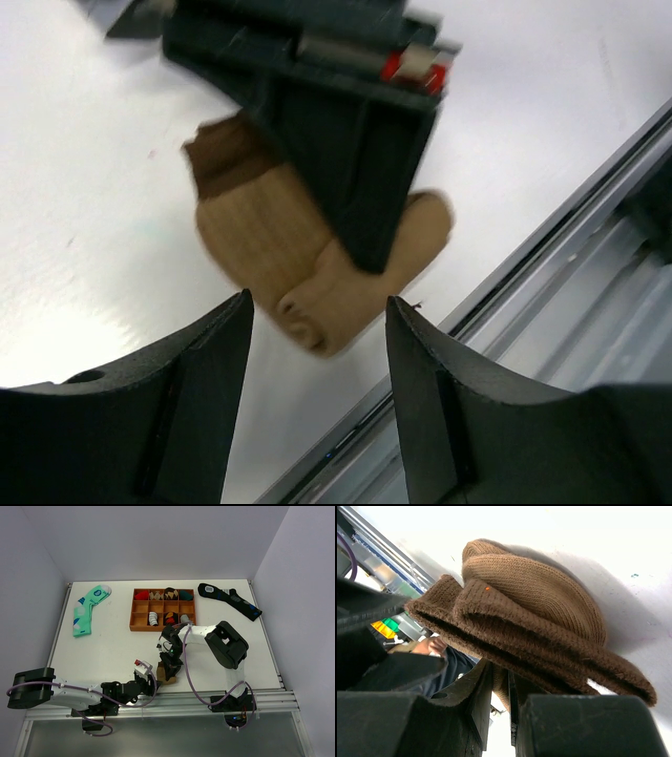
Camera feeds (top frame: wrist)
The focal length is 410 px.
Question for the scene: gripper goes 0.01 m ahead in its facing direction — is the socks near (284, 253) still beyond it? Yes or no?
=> yes
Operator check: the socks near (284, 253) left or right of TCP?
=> left
